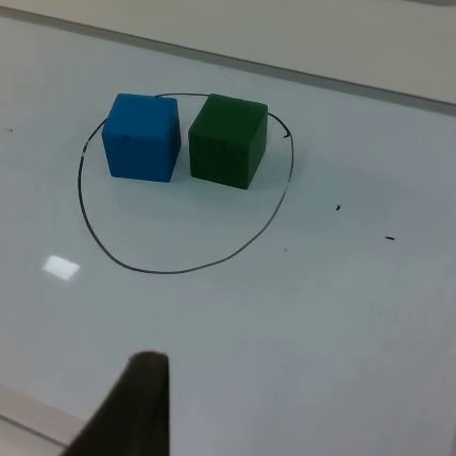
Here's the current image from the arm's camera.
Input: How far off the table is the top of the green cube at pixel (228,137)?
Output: It reaches 56 millimetres.
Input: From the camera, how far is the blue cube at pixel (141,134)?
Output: It's roughly 490 millimetres from the lens.
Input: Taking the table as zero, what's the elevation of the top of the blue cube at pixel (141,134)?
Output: It reaches 56 millimetres.
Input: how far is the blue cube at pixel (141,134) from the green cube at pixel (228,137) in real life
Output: approx 65 millimetres
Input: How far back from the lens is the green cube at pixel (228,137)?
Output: Around 482 millimetres.
